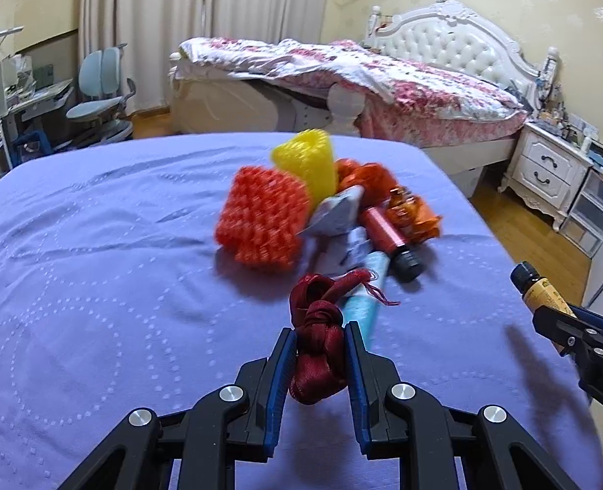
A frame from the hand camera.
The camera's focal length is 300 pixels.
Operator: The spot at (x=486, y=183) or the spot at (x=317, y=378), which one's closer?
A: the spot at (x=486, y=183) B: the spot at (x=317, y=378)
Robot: B
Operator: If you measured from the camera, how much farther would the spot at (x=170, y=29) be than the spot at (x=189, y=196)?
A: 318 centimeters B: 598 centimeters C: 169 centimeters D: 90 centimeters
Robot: C
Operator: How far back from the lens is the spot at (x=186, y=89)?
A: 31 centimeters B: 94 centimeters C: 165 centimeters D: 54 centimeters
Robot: C
